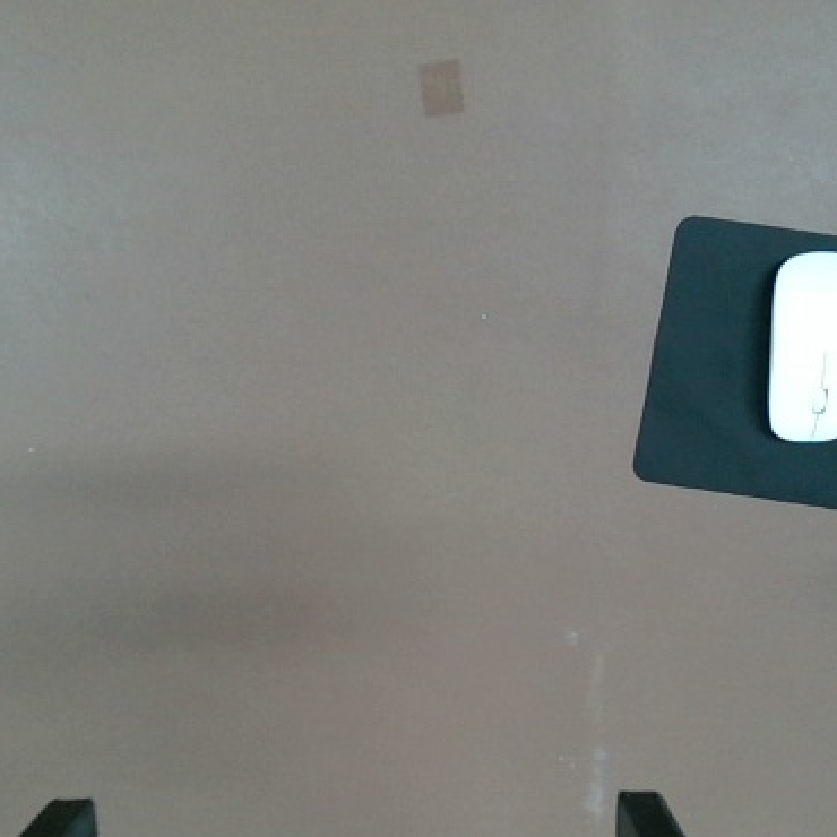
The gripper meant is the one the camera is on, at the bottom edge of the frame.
* **tool-frame up/down offset to the white mouse at (x=824, y=301):** 135 mm up
* **the white mouse at (x=824, y=301) left/right from fingers:** 245 mm to the right
* **tool tip to the white mouse at (x=824, y=301) along axis:** 353 mm
